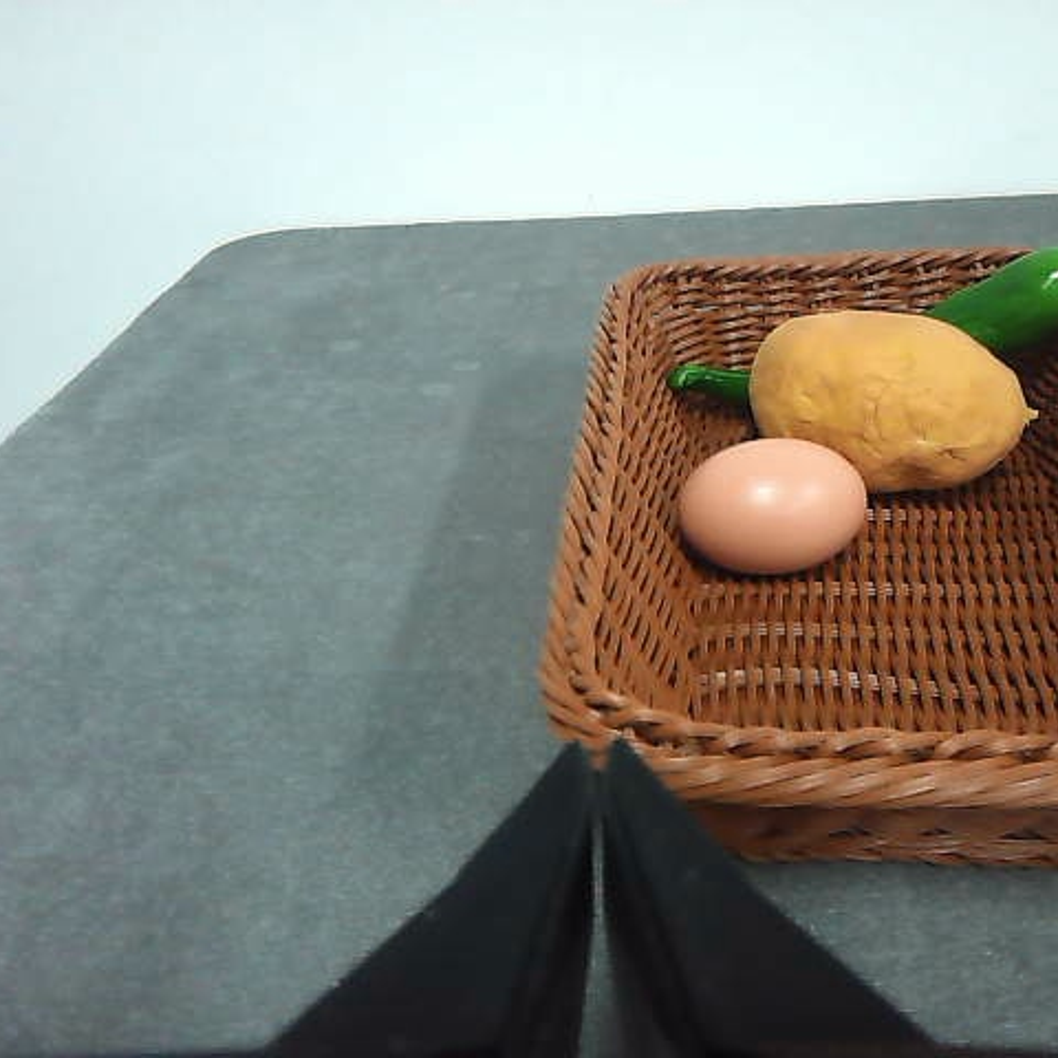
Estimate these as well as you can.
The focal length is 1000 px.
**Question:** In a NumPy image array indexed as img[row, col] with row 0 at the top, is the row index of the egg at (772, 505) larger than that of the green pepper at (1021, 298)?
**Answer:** yes

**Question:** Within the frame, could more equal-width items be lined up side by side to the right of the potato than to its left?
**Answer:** no

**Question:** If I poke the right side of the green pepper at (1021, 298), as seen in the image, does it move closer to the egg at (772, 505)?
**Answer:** yes

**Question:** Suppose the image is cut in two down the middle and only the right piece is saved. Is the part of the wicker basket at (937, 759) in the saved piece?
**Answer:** yes

